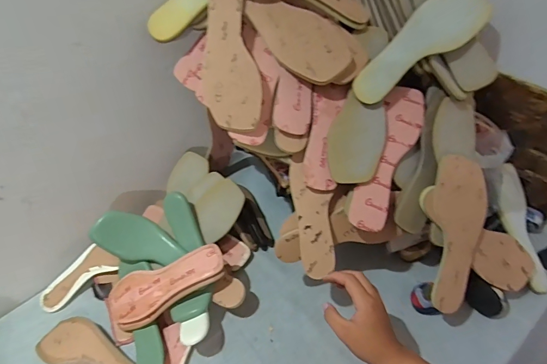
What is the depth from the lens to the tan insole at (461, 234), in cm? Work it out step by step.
Opposite edges: (469, 159), (436, 308)
Physical size parallel to the image plane ≈ 24.4 cm
Apparent size = √((469 − 436)² + (308 − 159)²) = 153 px
Focal length ≈ 360 px
Distance from the camera = focal length × physical size / apparent size = 360 × 24.4 / 153 = 57.4 cm
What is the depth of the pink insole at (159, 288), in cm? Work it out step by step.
Opposite edges: (110, 315), (220, 250)
Physical size parallel to the image plane ≈ 22.7 cm
Apparent size = √((220 − 110)² + (315 − 250)²) = 128 px
Distance from the camera = focal length × physical size / apparent size = 360 × 22.7 / 128 = 63.8 cm
